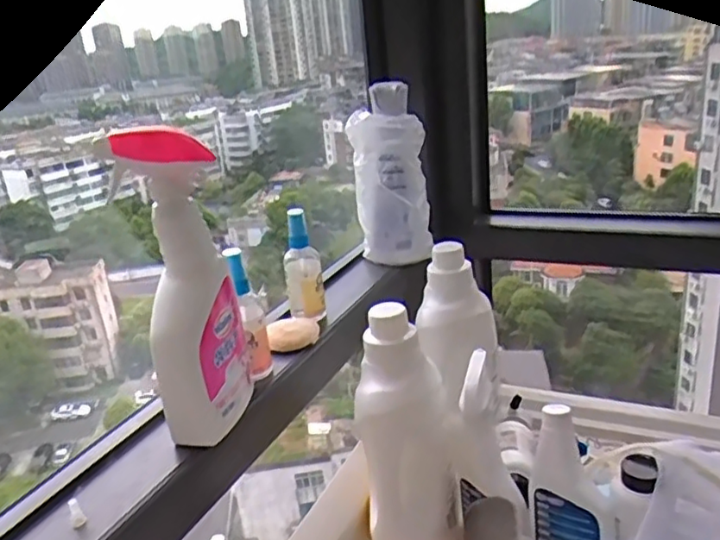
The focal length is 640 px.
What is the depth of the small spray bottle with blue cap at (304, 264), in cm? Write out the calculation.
Edges: (294, 208), (309, 318)
True size: about 13.1 cm
Size in the image = sqrt((309 - 294)^2 + (318 - 208)^2) = 111 px
Distance = focal length * true size / size in the image = 640 * 13.1 / 111 = 75.5 cm
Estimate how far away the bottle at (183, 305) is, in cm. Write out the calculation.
Edges: (138, 126), (221, 442)
True size: about 27.5 cm
Size in the image = sqrt((221 - 138)^2 + (442 - 126)^2) = 327 px
Distance = focal length * true size / size in the image = 640 * 27.5 / 327 = 53.8 cm
